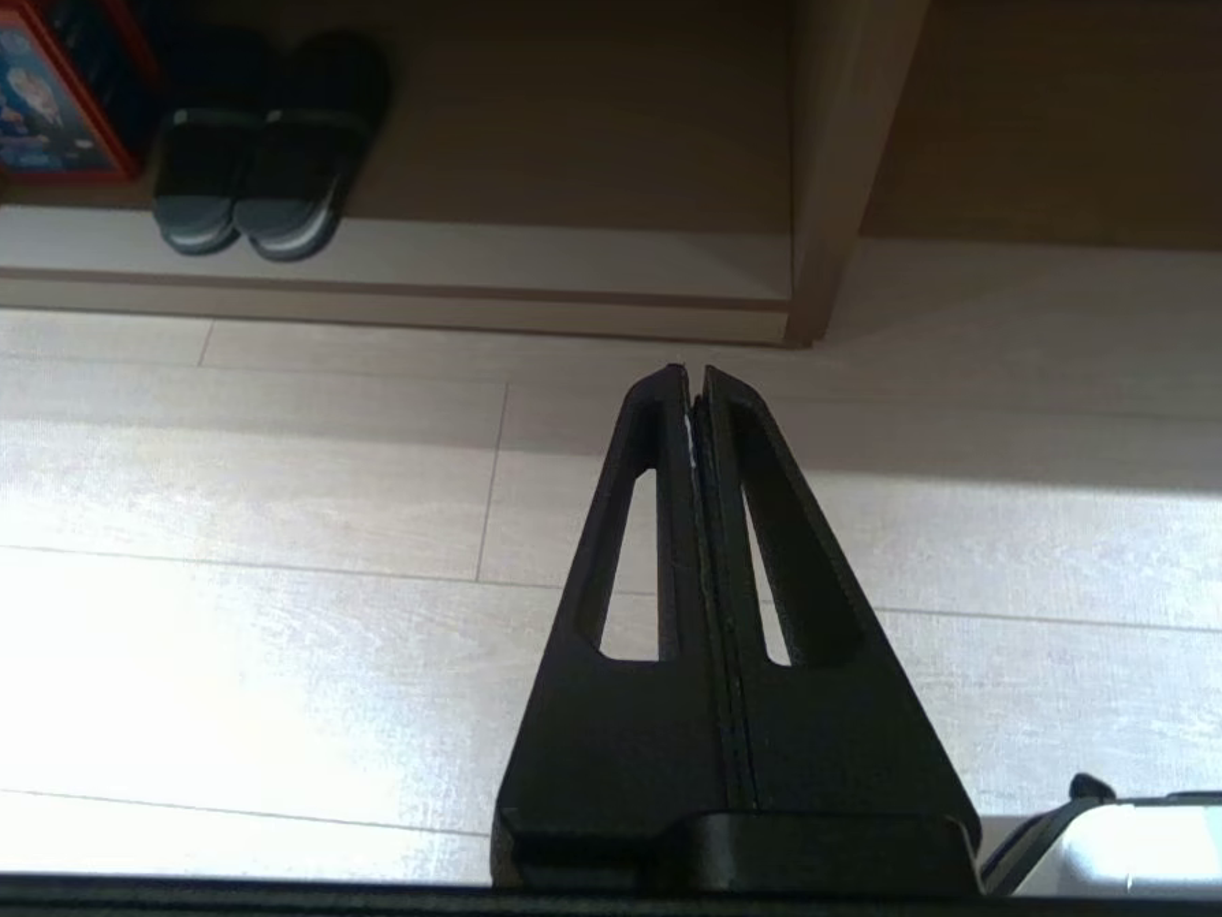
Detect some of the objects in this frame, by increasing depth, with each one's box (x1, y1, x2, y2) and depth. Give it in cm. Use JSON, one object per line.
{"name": "black slide sandal", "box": [234, 31, 392, 262], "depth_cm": 87.1}
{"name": "black slide sandal", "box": [153, 27, 276, 256], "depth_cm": 87.6}

